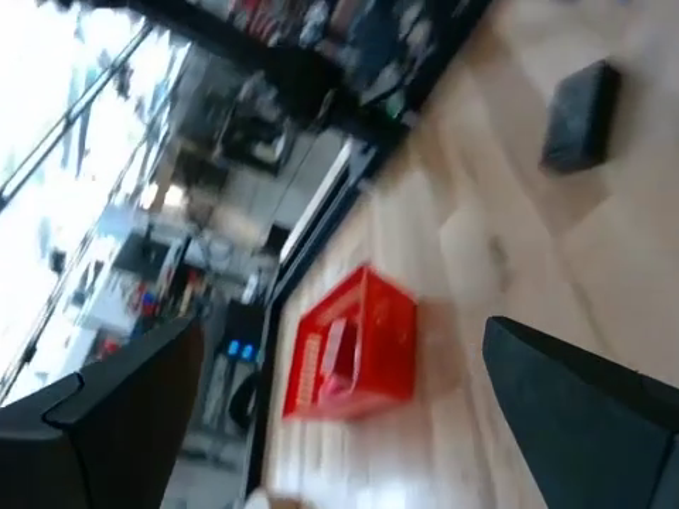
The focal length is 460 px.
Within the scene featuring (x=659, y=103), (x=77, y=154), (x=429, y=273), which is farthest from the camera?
(x=77, y=154)

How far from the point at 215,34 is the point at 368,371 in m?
0.377

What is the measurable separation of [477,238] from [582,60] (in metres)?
0.136

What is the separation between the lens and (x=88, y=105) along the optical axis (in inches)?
137.75

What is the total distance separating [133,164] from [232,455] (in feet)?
8.236

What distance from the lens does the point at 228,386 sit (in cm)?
352.4

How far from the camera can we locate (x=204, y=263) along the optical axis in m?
3.979

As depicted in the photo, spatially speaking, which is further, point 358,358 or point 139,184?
point 139,184

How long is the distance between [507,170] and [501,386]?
0.917 ft

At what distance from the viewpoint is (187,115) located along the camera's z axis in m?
3.833

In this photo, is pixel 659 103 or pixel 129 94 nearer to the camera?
pixel 659 103

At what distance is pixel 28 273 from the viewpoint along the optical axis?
3.415 m

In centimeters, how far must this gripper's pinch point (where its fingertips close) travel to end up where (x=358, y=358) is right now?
23.3

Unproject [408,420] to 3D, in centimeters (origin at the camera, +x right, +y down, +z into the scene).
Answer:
(5.2, 12.8, 35.3)

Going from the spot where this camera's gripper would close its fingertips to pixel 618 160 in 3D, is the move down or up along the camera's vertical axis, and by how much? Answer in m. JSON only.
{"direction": "up", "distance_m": 0.071}

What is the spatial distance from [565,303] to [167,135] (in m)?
4.040

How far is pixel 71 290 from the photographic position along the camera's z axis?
3539 mm

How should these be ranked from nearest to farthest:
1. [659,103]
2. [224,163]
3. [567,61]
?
[659,103]
[567,61]
[224,163]

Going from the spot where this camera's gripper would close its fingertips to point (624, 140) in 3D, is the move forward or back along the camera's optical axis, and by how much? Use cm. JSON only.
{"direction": "forward", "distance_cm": 14.8}

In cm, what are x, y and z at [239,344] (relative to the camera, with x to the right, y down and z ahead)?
(-75.6, 67.9, 342.5)

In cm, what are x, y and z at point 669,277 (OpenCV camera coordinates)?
(14.6, 1.0, 20.8)

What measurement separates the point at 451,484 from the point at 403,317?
0.134m

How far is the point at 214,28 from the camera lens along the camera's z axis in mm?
473

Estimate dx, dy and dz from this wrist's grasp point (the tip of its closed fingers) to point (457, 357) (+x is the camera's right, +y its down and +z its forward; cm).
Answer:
(7.8, 5.2, 21.5)

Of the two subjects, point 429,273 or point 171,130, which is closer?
point 429,273

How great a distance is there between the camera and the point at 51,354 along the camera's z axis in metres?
3.394

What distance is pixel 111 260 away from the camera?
3692mm
